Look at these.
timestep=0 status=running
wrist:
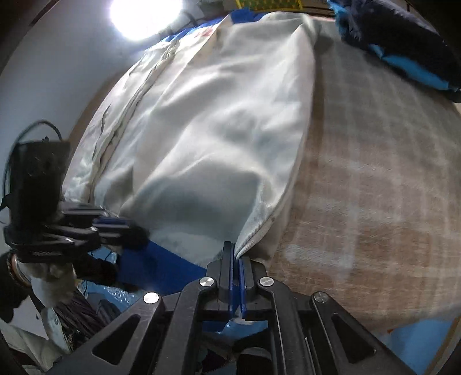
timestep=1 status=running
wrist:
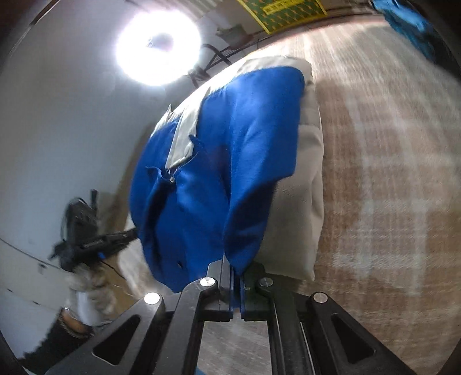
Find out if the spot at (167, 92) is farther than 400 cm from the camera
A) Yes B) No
B
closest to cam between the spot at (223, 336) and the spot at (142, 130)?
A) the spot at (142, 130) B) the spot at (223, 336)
B
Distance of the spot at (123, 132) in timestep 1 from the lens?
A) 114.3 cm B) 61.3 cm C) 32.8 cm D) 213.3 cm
D
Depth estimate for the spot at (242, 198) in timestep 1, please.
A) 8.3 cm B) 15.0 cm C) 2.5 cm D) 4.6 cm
A
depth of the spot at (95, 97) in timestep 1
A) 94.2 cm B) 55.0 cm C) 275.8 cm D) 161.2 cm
D
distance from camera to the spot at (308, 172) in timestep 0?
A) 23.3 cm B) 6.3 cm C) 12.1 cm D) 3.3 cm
C
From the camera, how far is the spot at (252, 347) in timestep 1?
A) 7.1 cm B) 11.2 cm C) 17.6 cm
B
